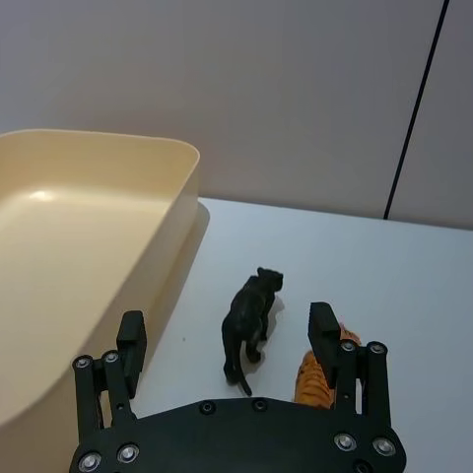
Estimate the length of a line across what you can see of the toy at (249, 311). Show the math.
Real size ≈ 8.9 cm
Edges: (230, 382), (262, 268)
Size in the image = √((262 − 230)² + (382 − 268)²) = 118 px
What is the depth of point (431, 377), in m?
0.274
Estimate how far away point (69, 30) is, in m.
0.402
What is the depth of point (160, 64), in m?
0.404
